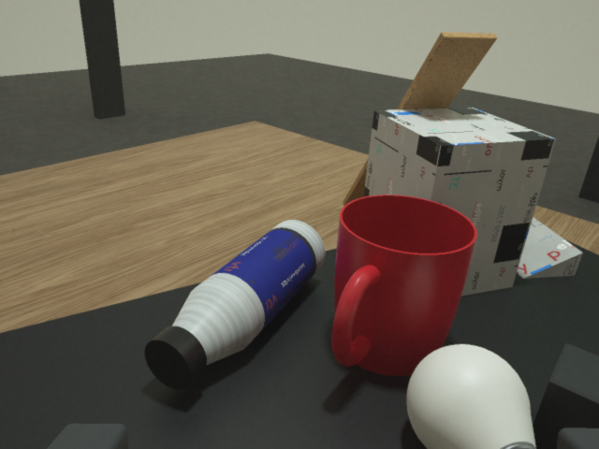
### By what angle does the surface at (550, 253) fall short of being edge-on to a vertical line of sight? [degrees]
about 66 degrees

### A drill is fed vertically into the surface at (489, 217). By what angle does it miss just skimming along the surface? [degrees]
about 0 degrees

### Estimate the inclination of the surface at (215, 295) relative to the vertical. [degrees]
about 71 degrees

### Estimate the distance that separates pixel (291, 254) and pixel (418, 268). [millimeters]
about 100mm

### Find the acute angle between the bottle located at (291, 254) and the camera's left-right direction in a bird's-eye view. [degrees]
about 63 degrees

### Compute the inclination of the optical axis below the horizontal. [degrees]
about 26 degrees

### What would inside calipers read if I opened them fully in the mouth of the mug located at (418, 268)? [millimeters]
about 73mm

